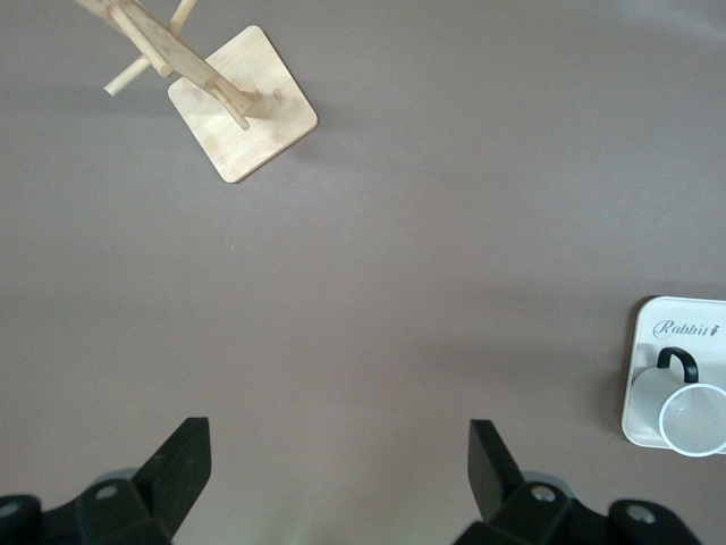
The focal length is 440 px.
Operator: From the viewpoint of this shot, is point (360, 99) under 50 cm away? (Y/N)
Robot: N
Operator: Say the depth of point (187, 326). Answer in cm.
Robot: Roughly 66 cm.
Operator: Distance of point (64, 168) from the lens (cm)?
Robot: Maybe 65 cm.
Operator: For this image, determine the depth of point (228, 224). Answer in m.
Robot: That's 0.64 m.
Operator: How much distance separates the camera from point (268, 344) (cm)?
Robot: The depth is 66 cm.
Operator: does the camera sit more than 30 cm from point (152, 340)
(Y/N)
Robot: Y
